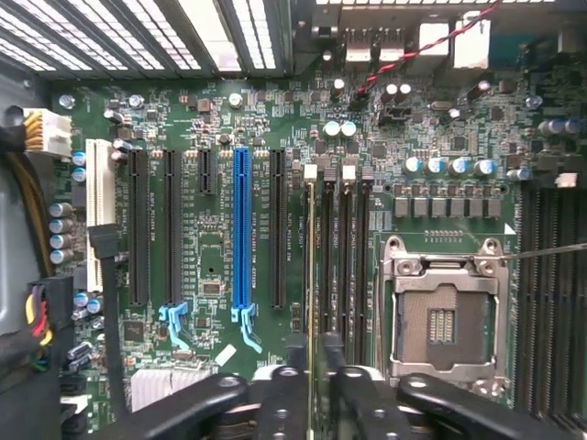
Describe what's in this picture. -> A black gripper reaches over a green circuit board inside a computer case, with expansion slots, memory slots, a metal-framed processor socket and some cables in view.
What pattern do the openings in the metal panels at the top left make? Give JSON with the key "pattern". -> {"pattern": "rows of narrow slots"}
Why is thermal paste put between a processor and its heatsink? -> To help heat transfer
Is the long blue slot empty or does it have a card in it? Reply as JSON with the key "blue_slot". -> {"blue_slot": "empty"}
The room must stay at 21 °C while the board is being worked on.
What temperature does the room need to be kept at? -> The room needs to be kept at 21 °C.
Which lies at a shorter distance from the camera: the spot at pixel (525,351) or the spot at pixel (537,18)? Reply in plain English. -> The spot at pixel (537,18) sits closer.
